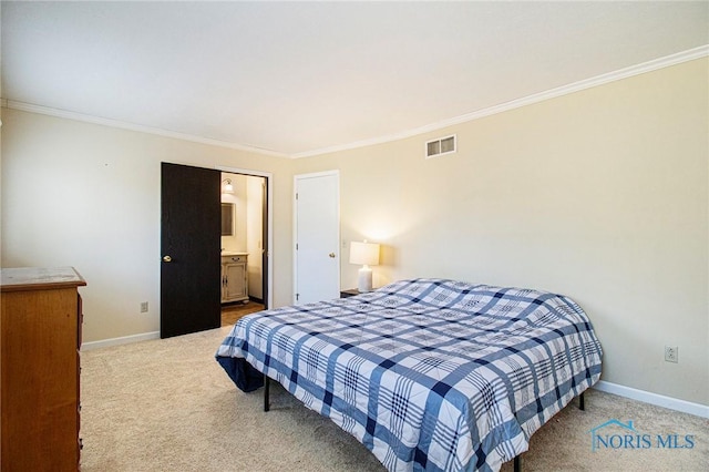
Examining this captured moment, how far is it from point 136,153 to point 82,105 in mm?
674

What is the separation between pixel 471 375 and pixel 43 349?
5.36ft

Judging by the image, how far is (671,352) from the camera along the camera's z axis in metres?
2.38

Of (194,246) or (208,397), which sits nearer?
(208,397)

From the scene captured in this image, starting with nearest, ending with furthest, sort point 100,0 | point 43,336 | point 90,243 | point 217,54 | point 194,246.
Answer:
point 43,336 → point 100,0 → point 217,54 → point 90,243 → point 194,246

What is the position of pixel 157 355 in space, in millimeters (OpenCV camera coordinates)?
(-1909, 1156, 3406)

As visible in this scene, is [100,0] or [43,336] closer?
[43,336]

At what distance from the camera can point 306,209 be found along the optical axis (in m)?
5.07

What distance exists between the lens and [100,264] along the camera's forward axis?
142 inches

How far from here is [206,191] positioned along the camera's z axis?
169 inches

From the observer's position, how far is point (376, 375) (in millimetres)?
1610

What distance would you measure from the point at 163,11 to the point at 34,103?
2308mm

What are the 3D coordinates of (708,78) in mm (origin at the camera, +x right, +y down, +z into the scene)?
(2268, -1012, 2248)

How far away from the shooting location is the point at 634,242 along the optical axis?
252cm

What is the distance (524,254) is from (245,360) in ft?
8.01

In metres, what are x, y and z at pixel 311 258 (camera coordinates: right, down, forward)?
(-0.61, 0.32, 5.01)

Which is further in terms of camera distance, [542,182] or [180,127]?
[180,127]

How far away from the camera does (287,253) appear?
5.18m

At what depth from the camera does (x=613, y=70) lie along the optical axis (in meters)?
2.53

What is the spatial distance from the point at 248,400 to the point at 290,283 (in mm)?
2772

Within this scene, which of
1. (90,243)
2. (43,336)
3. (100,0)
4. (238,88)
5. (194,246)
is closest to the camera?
(43,336)

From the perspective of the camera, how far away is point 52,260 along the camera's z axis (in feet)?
10.9

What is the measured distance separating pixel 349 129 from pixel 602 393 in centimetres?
332
